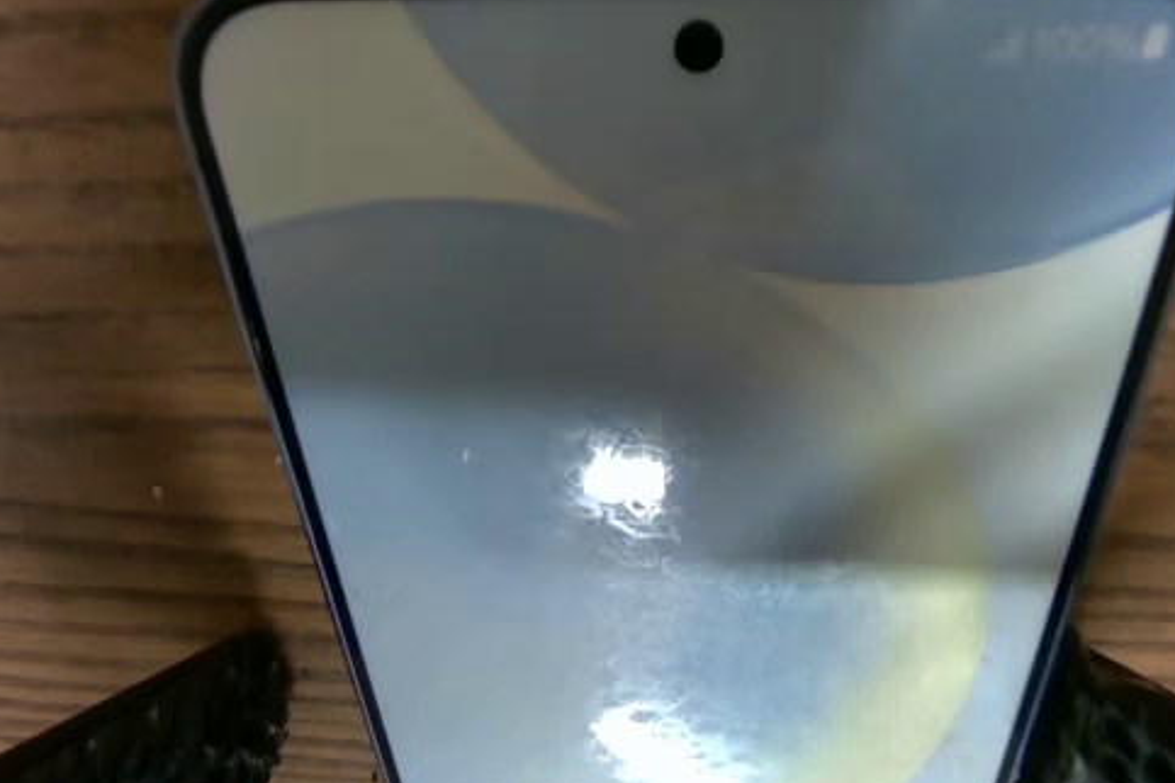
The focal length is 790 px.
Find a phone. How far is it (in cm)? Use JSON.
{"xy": [701, 241], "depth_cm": 6.3}
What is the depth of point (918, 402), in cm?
7.0
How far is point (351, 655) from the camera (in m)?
0.088
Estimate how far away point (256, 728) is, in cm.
9.1
